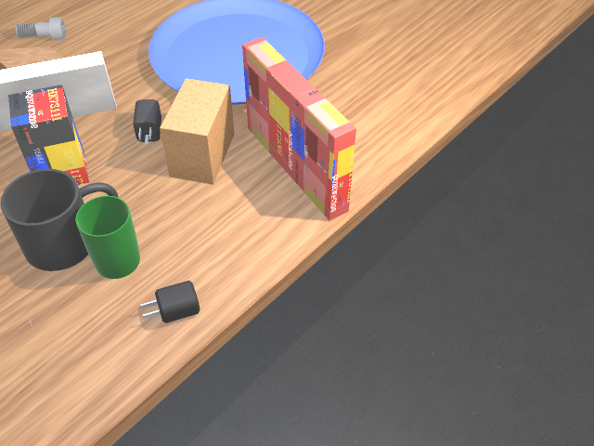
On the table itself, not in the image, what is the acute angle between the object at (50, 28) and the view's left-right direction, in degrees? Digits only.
6
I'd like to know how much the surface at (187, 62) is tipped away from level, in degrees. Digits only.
0
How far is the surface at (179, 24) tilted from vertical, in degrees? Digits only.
59
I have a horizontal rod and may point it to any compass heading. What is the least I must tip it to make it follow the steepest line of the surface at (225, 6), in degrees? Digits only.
33
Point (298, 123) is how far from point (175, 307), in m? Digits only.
0.236
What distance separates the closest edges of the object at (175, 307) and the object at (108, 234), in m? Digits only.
0.049
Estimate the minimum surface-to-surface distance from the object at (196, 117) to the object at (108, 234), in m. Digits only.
0.105
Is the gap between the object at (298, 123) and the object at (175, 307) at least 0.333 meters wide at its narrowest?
no
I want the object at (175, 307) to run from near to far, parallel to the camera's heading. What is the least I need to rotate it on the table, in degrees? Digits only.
70
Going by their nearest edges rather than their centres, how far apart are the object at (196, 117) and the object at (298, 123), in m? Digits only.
0.020
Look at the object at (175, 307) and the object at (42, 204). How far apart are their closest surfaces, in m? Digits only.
0.102
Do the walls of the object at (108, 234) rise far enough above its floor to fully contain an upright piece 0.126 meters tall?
no
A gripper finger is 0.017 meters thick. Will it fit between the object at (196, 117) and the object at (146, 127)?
yes
